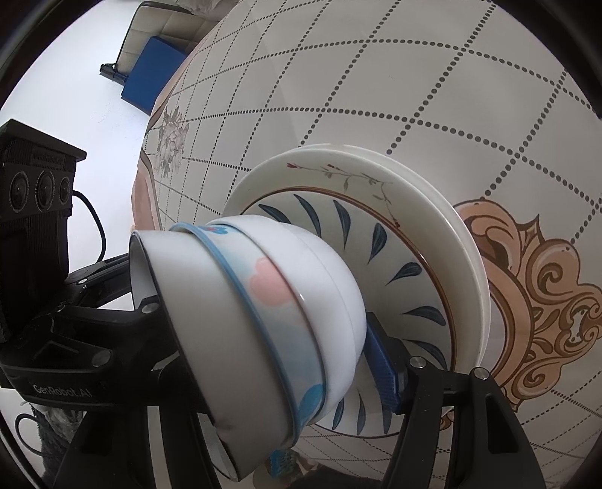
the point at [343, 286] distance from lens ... 91 millimetres.
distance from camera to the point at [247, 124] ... 188 millimetres.
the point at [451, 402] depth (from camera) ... 61 millimetres.
